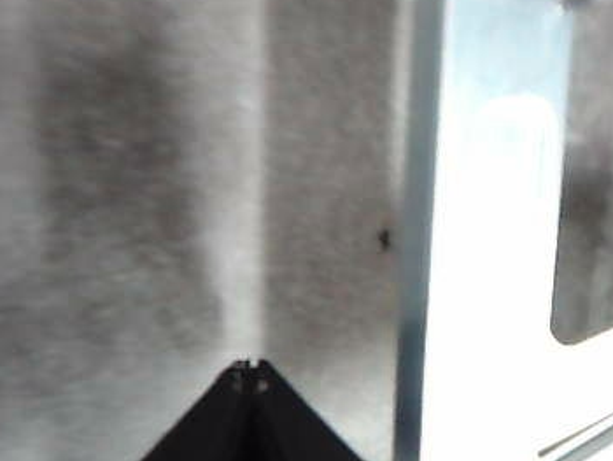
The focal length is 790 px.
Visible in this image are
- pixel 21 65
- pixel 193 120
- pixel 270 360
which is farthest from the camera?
pixel 270 360

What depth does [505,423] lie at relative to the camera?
0.129 meters

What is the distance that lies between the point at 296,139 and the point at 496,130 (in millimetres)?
43

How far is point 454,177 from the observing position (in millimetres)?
110

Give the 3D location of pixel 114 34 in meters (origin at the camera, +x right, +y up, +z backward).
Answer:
(-0.029, 0.030, -0.118)

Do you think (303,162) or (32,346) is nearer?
(32,346)

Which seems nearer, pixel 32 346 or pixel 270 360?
pixel 32 346

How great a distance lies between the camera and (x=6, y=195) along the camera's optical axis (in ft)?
0.369

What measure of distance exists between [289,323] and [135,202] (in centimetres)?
4.3

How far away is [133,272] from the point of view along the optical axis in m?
0.129

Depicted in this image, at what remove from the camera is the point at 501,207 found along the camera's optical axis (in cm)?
11.7

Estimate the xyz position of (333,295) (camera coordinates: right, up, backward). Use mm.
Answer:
(5, -13, -160)

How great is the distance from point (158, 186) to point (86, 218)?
0.013 metres

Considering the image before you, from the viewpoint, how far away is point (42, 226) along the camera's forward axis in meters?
0.117

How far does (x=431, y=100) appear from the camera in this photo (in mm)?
106

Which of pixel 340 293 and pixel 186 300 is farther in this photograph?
pixel 340 293

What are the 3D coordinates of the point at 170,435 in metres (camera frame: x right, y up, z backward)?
(-0.018, -0.027, -0.102)

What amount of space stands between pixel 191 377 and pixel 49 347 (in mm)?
28

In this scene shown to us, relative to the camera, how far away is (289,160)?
14.5cm

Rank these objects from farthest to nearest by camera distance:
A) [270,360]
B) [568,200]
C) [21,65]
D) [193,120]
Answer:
1. [568,200]
2. [270,360]
3. [193,120]
4. [21,65]

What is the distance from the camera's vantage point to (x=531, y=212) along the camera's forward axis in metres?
0.121

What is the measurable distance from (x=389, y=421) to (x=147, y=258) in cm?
7.7
